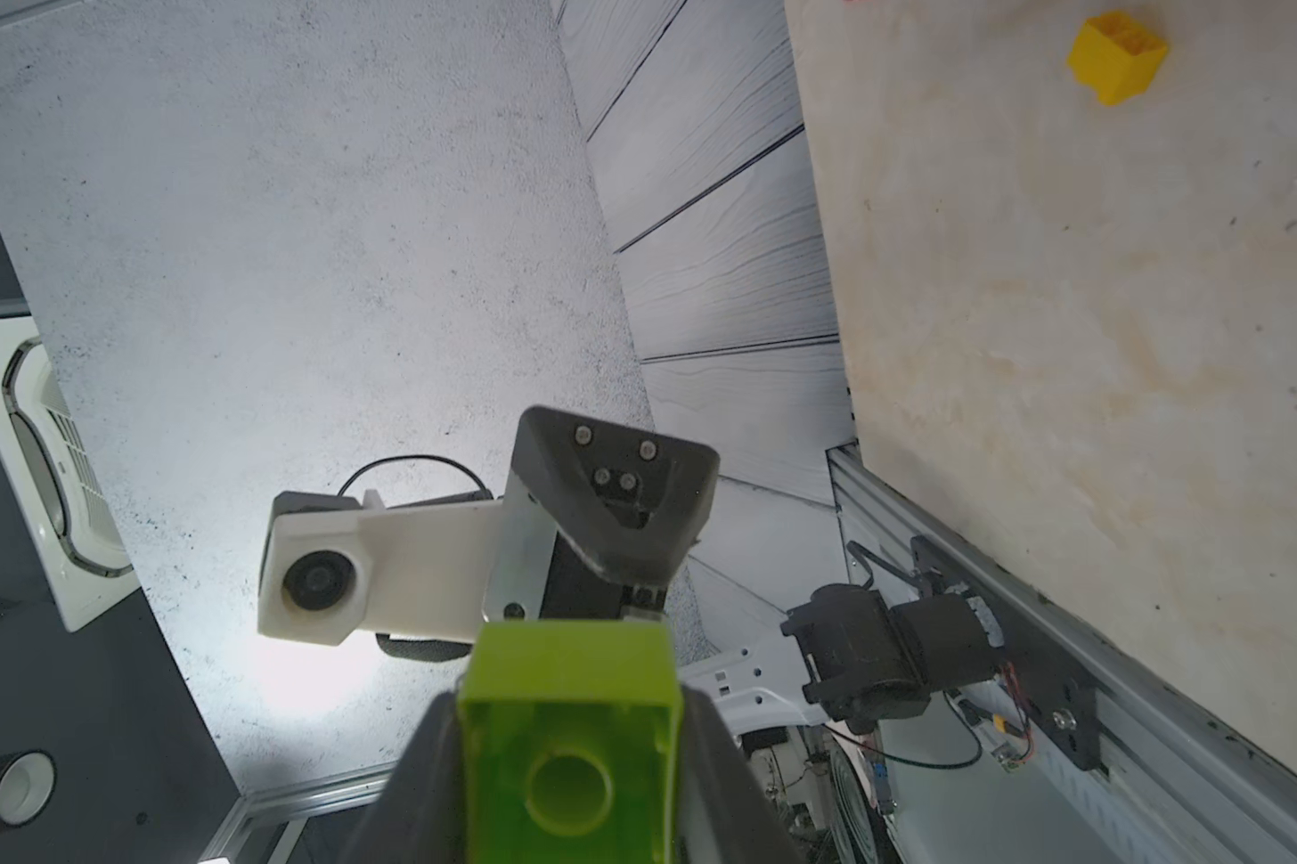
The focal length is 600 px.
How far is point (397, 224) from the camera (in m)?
0.736
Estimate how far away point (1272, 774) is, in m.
0.270
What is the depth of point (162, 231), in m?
0.735
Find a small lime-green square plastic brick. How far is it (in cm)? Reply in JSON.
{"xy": [566, 695], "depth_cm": 8.3}
